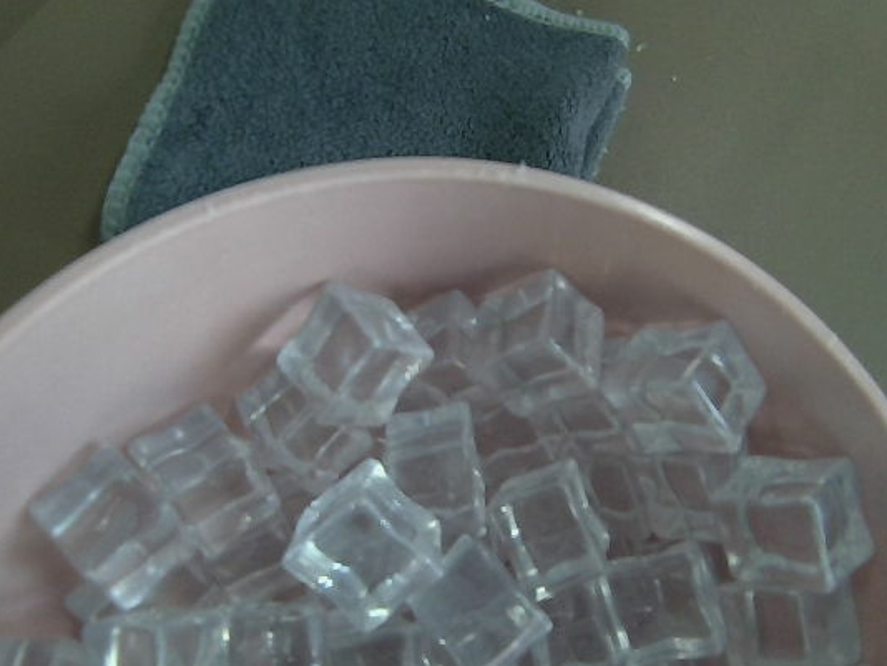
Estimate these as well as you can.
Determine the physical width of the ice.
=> Roughly 2.9 cm
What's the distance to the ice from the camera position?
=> Roughly 16.7 cm
